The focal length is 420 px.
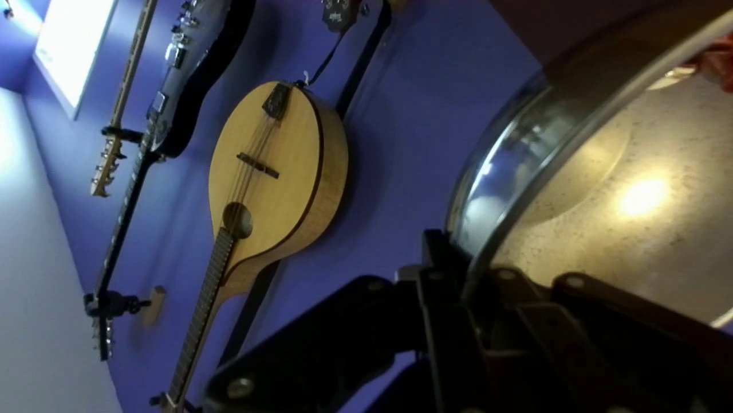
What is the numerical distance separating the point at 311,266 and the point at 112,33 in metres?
1.56

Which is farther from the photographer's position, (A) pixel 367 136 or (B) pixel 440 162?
(A) pixel 367 136

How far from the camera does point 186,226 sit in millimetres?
1012

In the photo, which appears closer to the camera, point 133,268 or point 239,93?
point 239,93

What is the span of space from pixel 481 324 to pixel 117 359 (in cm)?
132.8

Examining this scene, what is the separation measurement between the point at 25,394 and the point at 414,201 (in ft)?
3.88

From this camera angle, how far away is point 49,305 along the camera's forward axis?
1.36 metres

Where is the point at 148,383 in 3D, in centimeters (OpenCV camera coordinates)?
(-54.7, 43.1, 104.2)

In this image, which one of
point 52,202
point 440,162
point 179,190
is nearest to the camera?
point 440,162

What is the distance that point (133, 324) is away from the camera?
1127 mm

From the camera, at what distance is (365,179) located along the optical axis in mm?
659

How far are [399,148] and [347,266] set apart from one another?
198 millimetres

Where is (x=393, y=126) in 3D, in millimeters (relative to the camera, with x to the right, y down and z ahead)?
(36, -126, 638)

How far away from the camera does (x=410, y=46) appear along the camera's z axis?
0.64 m

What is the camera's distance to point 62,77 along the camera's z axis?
217.0cm

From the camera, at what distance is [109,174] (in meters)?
1.30

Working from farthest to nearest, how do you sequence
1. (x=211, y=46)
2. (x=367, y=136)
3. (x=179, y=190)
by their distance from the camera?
(x=179, y=190)
(x=211, y=46)
(x=367, y=136)

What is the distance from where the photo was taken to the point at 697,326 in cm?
10.1

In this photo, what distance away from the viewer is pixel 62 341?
1264mm

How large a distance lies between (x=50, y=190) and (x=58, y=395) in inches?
46.80

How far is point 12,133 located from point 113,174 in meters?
1.48

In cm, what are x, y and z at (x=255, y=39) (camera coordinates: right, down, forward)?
(-25.4, -38.1, 94.1)
